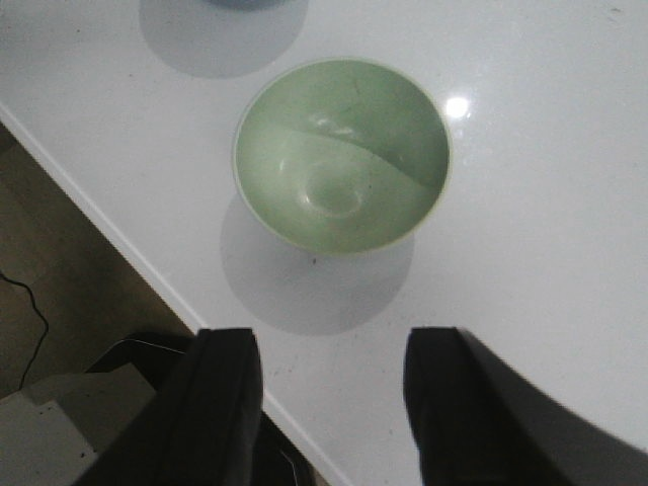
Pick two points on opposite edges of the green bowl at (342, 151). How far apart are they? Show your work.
Actual span: about 13.0 cm
Edge pixels: (234, 156), (449, 156)
Span in the image = 449 - 234 = 215 px
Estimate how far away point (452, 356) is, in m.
0.097
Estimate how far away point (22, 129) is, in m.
0.387
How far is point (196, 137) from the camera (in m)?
0.378
